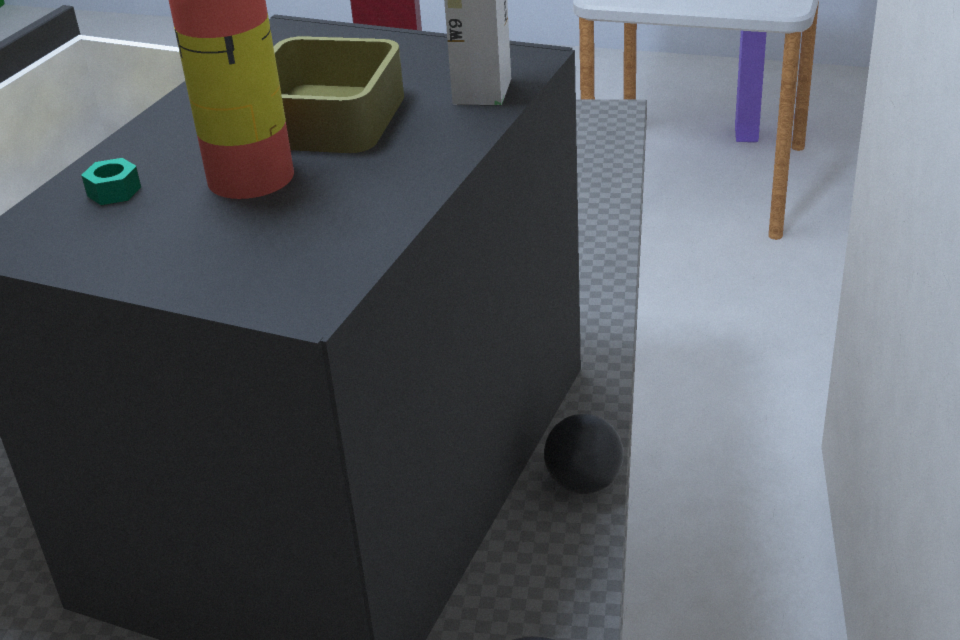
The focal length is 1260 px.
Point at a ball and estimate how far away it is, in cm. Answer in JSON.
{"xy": [583, 453], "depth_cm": 102.6}
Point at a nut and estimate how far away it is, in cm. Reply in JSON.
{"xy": [111, 181], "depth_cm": 84.9}
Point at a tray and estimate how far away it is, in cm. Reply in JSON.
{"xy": [338, 78], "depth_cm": 97.9}
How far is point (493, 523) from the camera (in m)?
1.045
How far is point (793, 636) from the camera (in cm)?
169.0
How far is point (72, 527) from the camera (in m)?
0.924
